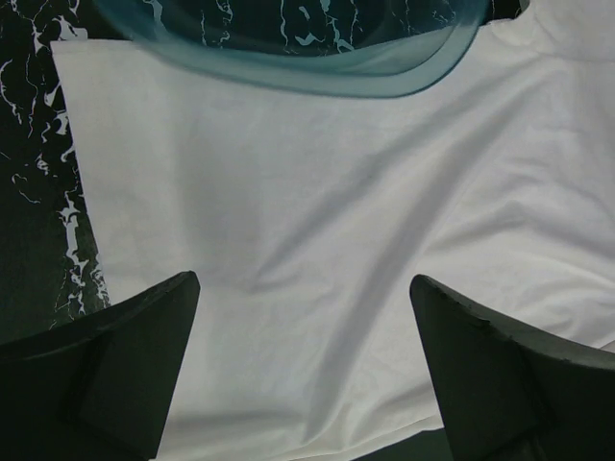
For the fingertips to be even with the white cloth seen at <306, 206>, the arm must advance one hundred thirty-one millimetres.
